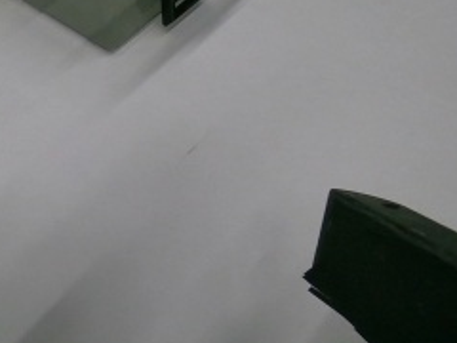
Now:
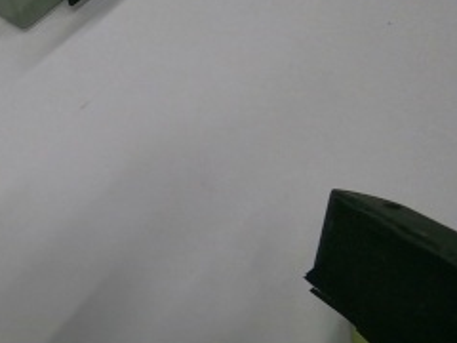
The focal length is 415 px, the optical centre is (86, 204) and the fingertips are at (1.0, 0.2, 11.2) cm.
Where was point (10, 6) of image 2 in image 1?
[90, 23]
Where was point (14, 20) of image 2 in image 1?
[95, 39]
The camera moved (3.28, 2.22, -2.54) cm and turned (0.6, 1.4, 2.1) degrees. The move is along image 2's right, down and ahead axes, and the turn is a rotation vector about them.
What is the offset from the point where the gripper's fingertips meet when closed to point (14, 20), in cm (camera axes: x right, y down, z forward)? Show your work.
In image 1: (95, 39)
Lens distortion: small
With the camera's turn undone = (95, 39) rotated by (-0.6, -1.4, -2.1) degrees = (79, 44)
Parallax in x = 79 - 14 = 65 px
Pixels from centre = 79 - 86 = -7 px
Depth = (focal length * move right - pixels from centre * move ahead) / parallax = (415 * 3.28 - (-7) * (-2.54)) / 65 = (1361.2 - 17.78) / 65 = 1343.42 / 65 = 20.7 cm
Right of the camera = (x - centre x) * depth / focal length = (14 - 86) * 20.7 / 415 = -3.6 cm
Down from the camera = (y - centre y) * depth / focal length = (20 - 204) * 20.7 / 415 = -9.2 cm
From the fingertips = (right, down, depth) - fingertips = (-3.6, -9.2, 20.7) - (1.0, 0.2, 11.2) = (-4.6, -9.4, 9.5) cm
Is that point where the fingertips would close? no
